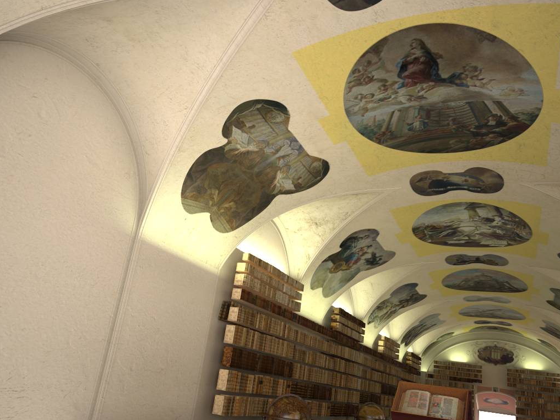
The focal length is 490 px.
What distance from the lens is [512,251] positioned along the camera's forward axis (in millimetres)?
18111

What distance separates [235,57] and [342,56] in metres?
1.96

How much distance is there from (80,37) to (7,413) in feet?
20.0

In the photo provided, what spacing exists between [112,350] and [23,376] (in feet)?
5.90

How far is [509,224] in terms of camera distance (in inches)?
616

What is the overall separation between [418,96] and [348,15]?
8.89 ft

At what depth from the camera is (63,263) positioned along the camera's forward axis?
331 inches

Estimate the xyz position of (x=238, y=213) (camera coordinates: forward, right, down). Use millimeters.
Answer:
(12252, -1050, 84)

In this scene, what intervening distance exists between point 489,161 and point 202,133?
705 cm

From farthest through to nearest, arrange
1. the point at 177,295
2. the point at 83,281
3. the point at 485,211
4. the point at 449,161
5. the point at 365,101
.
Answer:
the point at 485,211
the point at 449,161
the point at 177,295
the point at 365,101
the point at 83,281

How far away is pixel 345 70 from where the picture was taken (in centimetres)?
930

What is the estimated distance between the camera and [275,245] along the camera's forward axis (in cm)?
1586

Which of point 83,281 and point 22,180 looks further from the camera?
point 83,281

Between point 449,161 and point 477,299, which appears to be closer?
point 449,161

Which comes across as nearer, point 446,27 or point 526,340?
point 446,27

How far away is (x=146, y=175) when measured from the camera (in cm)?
1012

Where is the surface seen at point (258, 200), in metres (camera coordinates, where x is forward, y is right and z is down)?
(12.39, -0.54, -0.25)

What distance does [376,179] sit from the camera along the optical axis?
1342cm

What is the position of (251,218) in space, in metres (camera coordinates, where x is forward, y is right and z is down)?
(12.73, -0.75, 0.22)

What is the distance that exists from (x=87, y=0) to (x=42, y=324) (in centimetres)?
509

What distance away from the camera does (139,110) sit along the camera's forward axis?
31.7 ft

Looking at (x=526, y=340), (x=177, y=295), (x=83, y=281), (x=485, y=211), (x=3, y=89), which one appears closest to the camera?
(x=3, y=89)

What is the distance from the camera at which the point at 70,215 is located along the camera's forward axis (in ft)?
28.1
